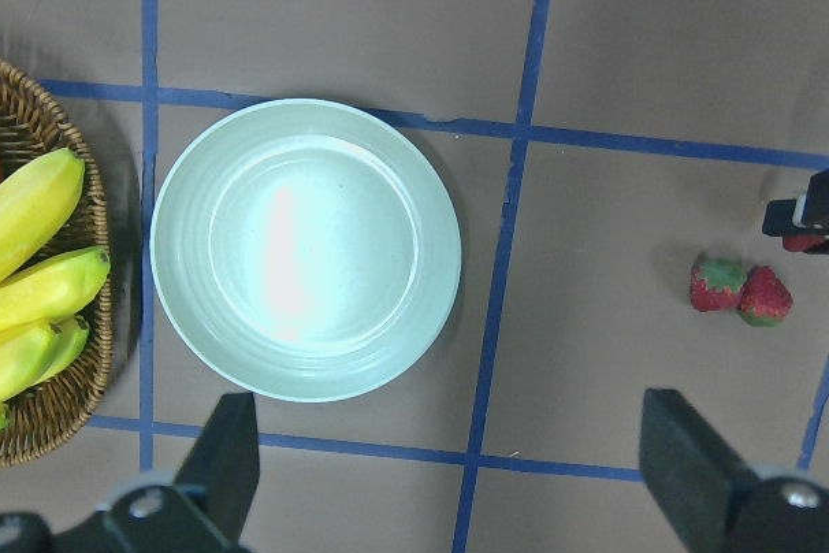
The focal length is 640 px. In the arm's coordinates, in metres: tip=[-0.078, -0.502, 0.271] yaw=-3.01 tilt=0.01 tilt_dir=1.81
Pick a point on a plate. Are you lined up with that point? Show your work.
Plate: at (307, 238)
Going straight down, the gripper lands at: (428, 223)
Offset right in the picture ≈ -0.080 m
Offset up in the picture ≈ -0.011 m
Picture right, in the arm's axes = (cos(yaw), sin(yaw)) = (cos(-3.01), sin(-3.01)) = (-0.991, -0.131)
Picture up, in the arm's axes = (-sin(yaw), cos(yaw)) = (0.131, -0.991)
Move = offset right × picture right + offset up × picture up = -0.080 × (-0.991, -0.131) + (-0.011) × (0.131, -0.991) = (0.078, 0.021) m
New position = tip + move = (-0.078, -0.502) + (0.078, 0.021) = (0.000, -0.481) m
Length of the move = √(0.078² + 0.021²) = 0.081 m
Lined up (within 0.02 m)? 0.081 ≥ 0.02, so no
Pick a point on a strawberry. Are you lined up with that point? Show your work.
Strawberry: at (717, 278)
Going straight down, the gripper lands at: (428, 223)
Offset right in the picture ≈ 0.183 m
Offset up in the picture ≈ -0.036 m
Picture right, in the arm's axes = (cos(yaw), sin(yaw)) = (cos(-3.01), sin(-3.01)) = (-0.991, -0.131)
Picture up, in the arm's axes = (-sin(yaw), cos(yaw)) = (0.131, -0.991)
Move = offset right × picture right + offset up × picture up = 0.183 × (-0.991, -0.131) + (-0.036) × (0.131, -0.991) = (-0.186, 0.012) m
New position = tip + move = (-0.078, -0.502) + (-0.186, 0.012) = (-0.264, -0.490) m
Length of the move = √((-0.186)² + 0.012²) = 0.186 m
Lined up (within 0.02 m)? 0.186 ≥ 0.02, so no
